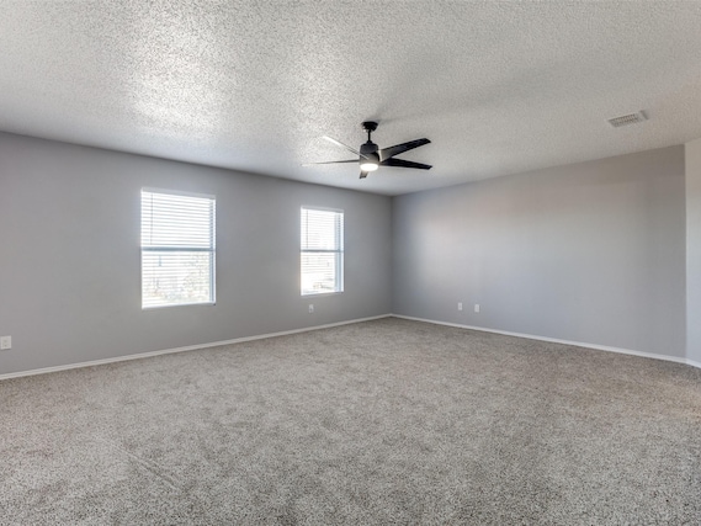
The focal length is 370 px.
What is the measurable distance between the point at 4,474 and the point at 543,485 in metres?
2.93

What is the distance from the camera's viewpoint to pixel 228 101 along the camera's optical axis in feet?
9.79

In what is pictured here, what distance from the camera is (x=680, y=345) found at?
4.23 metres

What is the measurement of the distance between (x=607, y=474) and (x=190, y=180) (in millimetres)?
5057

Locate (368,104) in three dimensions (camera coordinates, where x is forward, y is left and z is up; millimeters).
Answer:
(3051, -153, 1326)

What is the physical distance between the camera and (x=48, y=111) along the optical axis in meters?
3.15

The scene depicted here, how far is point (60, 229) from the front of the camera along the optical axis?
3912mm

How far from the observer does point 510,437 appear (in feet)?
7.96

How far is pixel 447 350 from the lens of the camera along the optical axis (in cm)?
475

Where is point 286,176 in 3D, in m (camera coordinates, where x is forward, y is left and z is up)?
(5.67, 1.00, 1.34)

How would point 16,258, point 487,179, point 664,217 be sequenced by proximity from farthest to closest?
point 487,179, point 664,217, point 16,258

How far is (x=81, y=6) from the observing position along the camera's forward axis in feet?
6.15

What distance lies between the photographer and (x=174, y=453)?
2.22 m

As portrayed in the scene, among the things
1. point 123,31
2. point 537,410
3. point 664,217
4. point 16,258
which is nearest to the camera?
point 123,31

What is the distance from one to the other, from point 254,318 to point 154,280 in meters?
1.49

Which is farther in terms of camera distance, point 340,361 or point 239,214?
point 239,214

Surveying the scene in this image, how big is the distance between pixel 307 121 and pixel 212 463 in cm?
286

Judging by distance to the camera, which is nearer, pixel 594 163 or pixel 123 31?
pixel 123 31

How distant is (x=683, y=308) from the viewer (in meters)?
4.21

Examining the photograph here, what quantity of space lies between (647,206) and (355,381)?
13.5 feet

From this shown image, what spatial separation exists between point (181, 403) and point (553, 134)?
14.6 ft

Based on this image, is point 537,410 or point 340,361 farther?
point 340,361

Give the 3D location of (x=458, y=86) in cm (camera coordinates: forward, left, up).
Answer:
(278, -82, 133)
